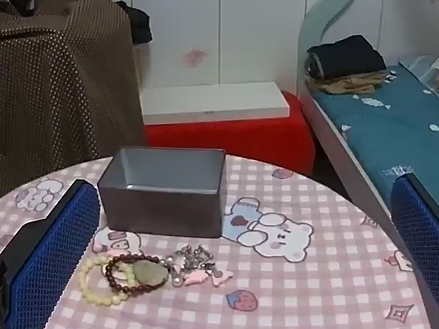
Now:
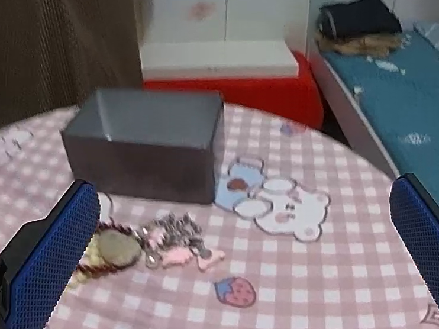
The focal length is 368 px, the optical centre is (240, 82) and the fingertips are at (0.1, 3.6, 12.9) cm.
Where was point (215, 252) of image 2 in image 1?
[225, 272]
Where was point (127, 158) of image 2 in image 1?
[149, 203]
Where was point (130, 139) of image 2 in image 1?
[151, 188]
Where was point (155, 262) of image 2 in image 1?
[179, 282]
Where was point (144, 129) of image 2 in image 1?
[162, 180]
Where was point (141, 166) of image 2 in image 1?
[161, 210]
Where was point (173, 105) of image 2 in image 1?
[185, 159]
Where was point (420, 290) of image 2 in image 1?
[386, 295]
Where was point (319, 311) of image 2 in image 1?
[306, 312]
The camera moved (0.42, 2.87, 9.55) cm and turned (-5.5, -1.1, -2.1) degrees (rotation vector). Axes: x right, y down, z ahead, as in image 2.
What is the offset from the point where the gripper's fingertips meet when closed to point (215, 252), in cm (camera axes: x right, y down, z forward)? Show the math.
In image 1: (225, 272)
Lens distortion: too large to triangulate
Depth by eye ≈ 27.6 cm
Right of the camera ≈ -2.0 cm
Down from the camera ≈ 13.8 cm
Offset = (right, down, depth) − fingertips = (-2.0, 13.8, 27.6) − (0.1, 3.6, 12.9) = (-2.1, 10.2, 14.7) cm
Between the fingers? no
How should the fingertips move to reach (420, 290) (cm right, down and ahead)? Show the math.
In image 1: (386, 295)
Lens distortion: too large to triangulate
Depth by eye ≈ 23.2 cm
Right of the camera ≈ 14.3 cm
Down from the camera ≈ 16.6 cm
Offset = (right, down, depth) − fingertips = (14.3, 16.6, 23.2) − (0.1, 3.6, 12.9) = (14.2, 13.0, 10.3) cm
Between the fingers? no
